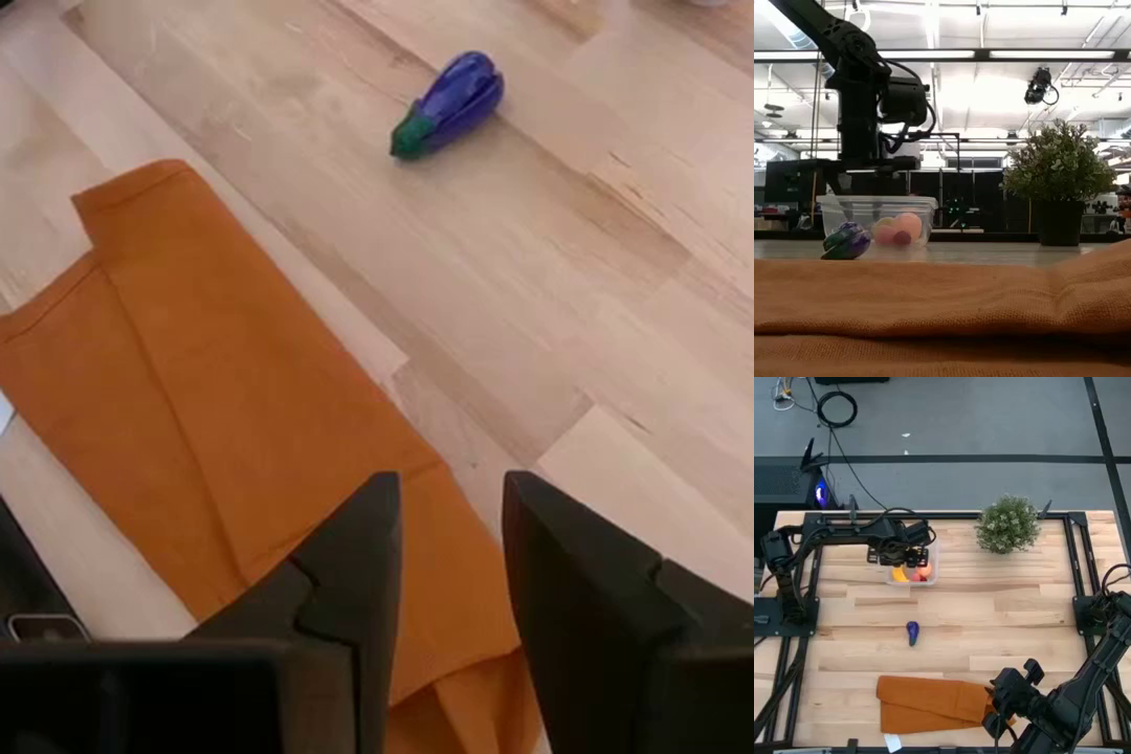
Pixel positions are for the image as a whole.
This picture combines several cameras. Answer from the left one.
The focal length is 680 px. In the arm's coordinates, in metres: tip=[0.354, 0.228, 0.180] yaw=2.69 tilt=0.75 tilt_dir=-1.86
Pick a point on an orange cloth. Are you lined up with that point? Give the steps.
Orange cloth: at (214, 420)
Where the gripper would land if lowered straight down: (490, 590)
Error right in the picture ≈ -0.132 m
Error up in the picture ≈ 0.082 m
Picture right, in the arm's axes = (cos(yaw), sin(yaw)) = (cos(2.69), sin(2.69)) = (-0.900, 0.436)
Picture up, in the arm's axes = (-sin(yaw), cos(yaw)) = (-0.436, -0.900)
Move = error right × picture right + error up × picture up = -0.132 × (-0.900, 0.436) + 0.082 × (-0.436, -0.900) = (0.083, -0.131) m
Target = tip + move = (0.354, 0.228) + (0.083, -0.131) = (0.437, 0.097) m
Length of the move = √(0.083² + (-0.131)²) = 0.155 m
Lined up (within 0.02 m)? 0.155 ≥ 0.02, so no
